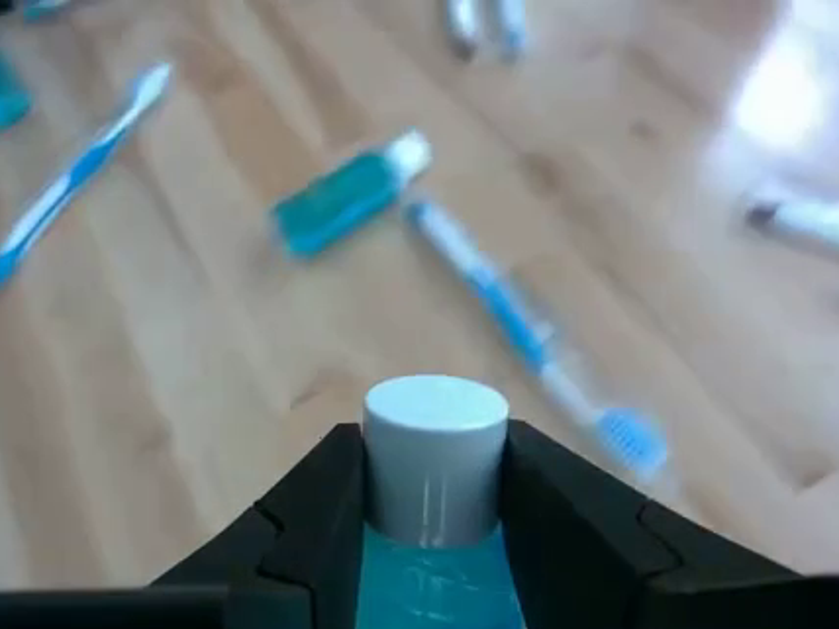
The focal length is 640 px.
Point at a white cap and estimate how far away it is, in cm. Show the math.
Position in the image: (434, 414)
Edge pixels: (426, 546), (439, 378)
Span in pixels = sqrt((439 - 426)^2 + (546 - 378)^2) = 169 px
Physical span: about 2.9 cm
Distance = focal length * physical span / span in pixels = 640 * 2.9 / 169 = 11.0 cm
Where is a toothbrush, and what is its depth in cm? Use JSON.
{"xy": [67, 185], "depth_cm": 37.6}
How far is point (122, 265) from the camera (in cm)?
34.8
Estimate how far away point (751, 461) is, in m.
0.263
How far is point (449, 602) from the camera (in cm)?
10.0
